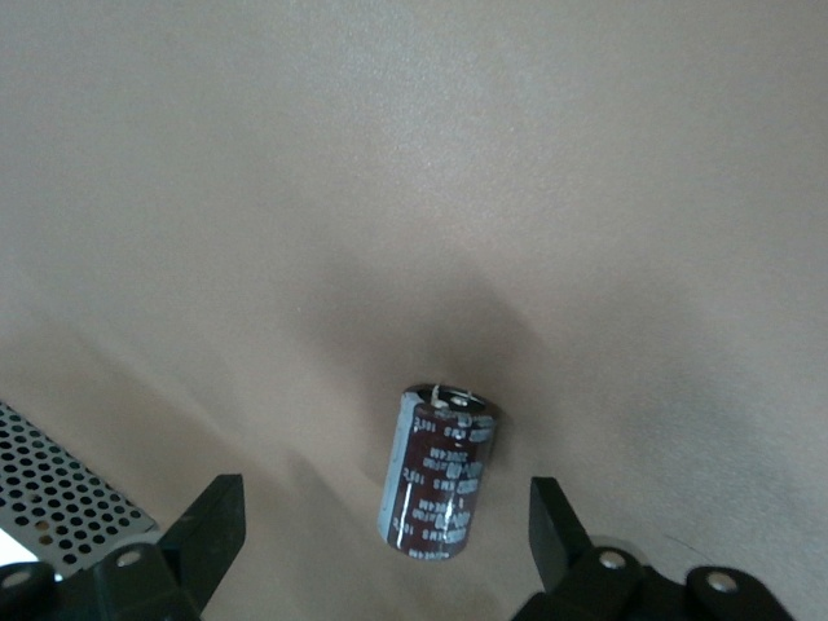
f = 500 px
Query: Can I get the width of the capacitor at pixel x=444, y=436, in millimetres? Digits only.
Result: 27
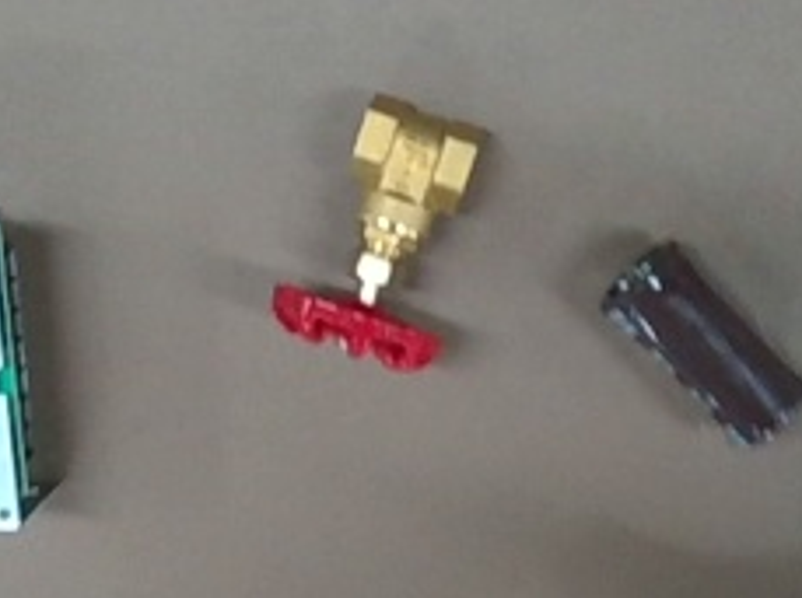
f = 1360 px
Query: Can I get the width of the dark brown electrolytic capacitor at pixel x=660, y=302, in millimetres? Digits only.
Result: 27
